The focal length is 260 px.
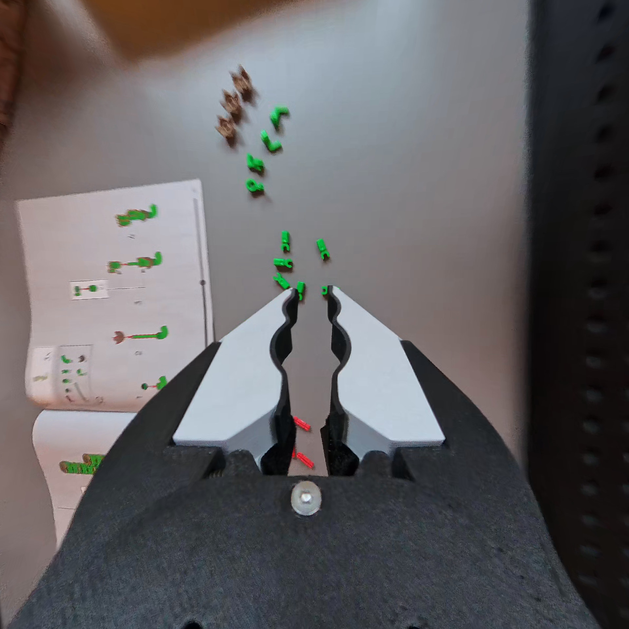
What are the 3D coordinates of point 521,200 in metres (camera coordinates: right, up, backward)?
(0.143, 0.079, -0.183)

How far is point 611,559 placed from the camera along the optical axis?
0.574 ft

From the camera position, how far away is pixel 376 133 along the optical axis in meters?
0.19

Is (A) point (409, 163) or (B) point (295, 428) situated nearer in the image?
(A) point (409, 163)

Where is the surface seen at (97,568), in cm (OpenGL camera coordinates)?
(-3.5, -4.1, -4.2)

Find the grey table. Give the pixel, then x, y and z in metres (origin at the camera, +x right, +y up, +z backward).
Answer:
(408, 170), at (0.068, 0.104, -0.191)

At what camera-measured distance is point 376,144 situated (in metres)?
0.19

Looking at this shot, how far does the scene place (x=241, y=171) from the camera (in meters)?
0.21

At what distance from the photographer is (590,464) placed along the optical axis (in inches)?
6.79

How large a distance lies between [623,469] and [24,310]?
0.48m

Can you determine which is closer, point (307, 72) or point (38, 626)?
point (38, 626)

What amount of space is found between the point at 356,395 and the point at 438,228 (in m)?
0.17

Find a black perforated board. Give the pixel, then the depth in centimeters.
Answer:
[578, 272], 16.4 centimeters

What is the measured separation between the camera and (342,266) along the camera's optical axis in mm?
203

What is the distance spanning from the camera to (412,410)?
2.78 inches

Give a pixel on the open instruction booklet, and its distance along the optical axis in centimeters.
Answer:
(112, 289), 23.0 centimeters

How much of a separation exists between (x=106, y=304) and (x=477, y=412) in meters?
0.28

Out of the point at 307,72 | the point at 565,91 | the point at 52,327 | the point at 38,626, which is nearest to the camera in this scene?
the point at 38,626

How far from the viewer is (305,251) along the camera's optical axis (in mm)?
206

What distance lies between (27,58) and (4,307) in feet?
0.70
